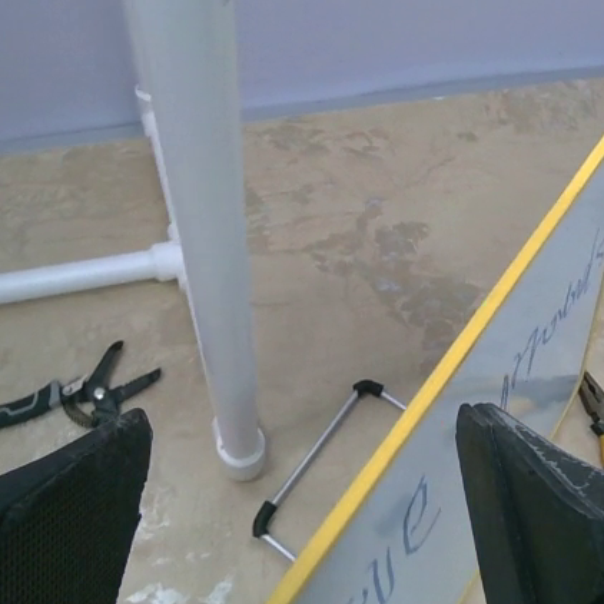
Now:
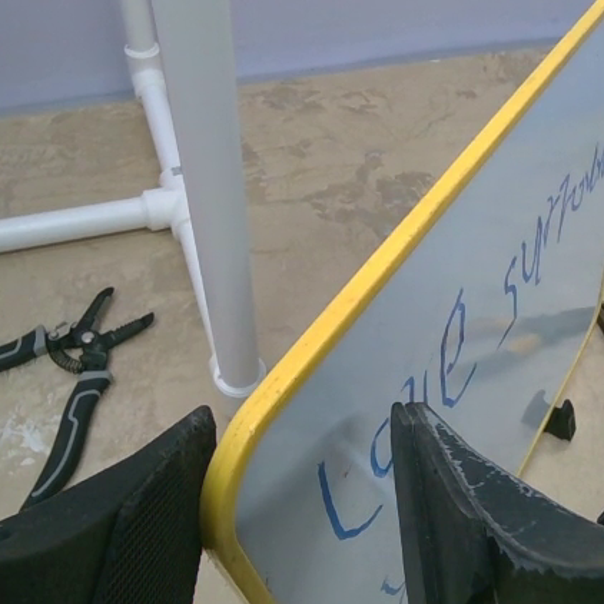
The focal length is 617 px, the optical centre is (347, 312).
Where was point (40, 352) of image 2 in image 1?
[55, 406]
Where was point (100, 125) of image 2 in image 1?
[110, 164]
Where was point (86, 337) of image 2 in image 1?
[98, 392]
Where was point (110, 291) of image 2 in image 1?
[120, 344]
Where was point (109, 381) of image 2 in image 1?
hidden
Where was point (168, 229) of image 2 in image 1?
[174, 280]
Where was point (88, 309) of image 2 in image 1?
[99, 364]
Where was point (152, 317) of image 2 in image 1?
[159, 371]
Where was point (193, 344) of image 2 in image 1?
[197, 400]
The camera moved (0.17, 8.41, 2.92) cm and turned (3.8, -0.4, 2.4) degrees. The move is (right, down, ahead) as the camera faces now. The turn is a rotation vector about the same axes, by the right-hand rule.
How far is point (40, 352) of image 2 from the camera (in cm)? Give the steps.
In image 1: (55, 406)
Lens distortion: small
Corrected for the turn = (55, 406) rotated by (-3.8, 0.4, -2.4) degrees = (62, 460)
Shift in y = 460 - 352 = 108 px
Pixels from centre = 460 - 312 = 148 px
Depth = (focal length * move down - pixels from centre * move ahead) / shift = (617 * 8.41 - 148 * 2.92) / 108 = (5188.97 - 432.16) / 108 = 4756.81 / 108 = 44.0 cm
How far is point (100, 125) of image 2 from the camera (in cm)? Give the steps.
In image 1: (110, 164)
Lens distortion: small
Corrected for the turn = (110, 164) rotated by (-3.8, 0.4, -2.4) degrees = (113, 217)
Shift in y = 217 - 125 = 92 px
Pixels from centre = 217 - 312 = -95 px
Depth = (focal length * move down - pixels from centre * move ahead) / shift = (617 * 8.41 - (-95) * 2.92) / 92 = (5188.97 - (-277.4)) / 92 = 5466.37 / 92 = 59.4 cm
